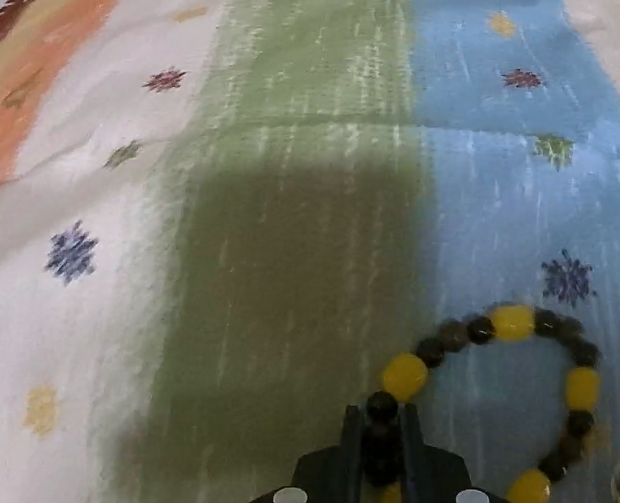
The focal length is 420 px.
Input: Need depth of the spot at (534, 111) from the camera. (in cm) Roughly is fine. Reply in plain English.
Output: The spot at (534, 111) is at a depth of 17 centimeters.
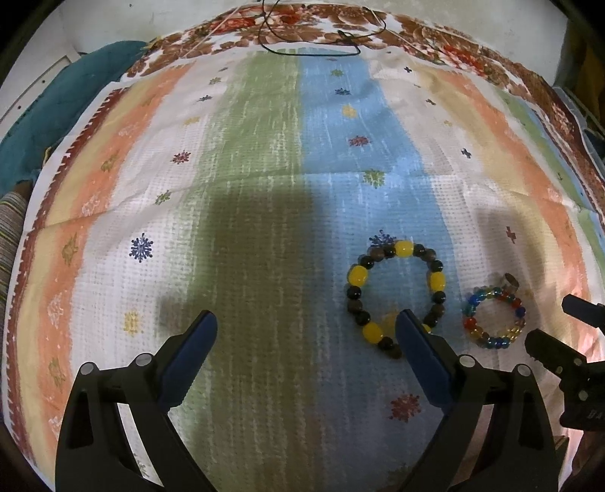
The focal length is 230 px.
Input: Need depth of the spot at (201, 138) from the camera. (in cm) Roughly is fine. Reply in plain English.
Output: The spot at (201, 138) is at a depth of 21 centimeters.
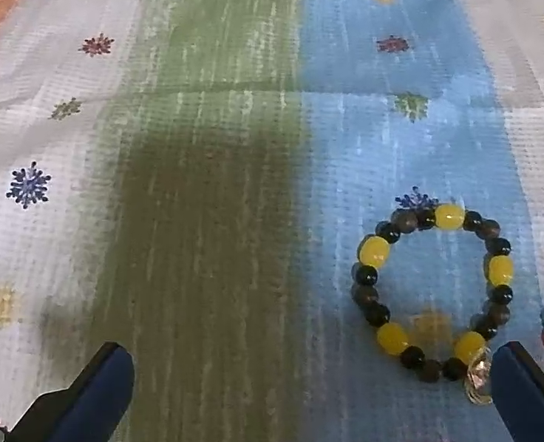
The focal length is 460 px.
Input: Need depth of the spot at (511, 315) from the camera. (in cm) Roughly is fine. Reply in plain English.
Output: The spot at (511, 315) is at a depth of 18 centimeters.
